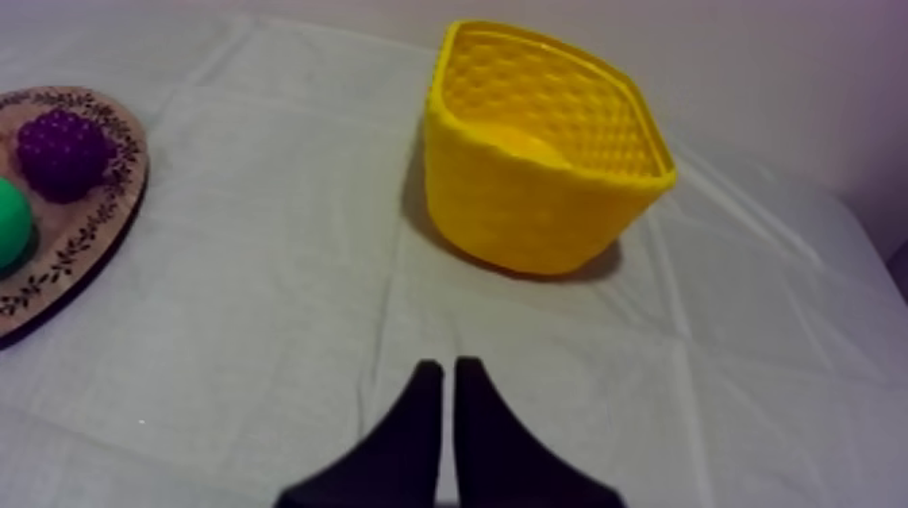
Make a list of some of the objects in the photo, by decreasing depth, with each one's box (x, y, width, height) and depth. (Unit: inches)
1. yellow plastic basket: [424, 22, 252, 252]; 19.6 in
2. purple bumpy ball: [16, 109, 99, 94]; 10.8 in
3. brown patterned plate: [0, 86, 149, 263]; 10.7 in

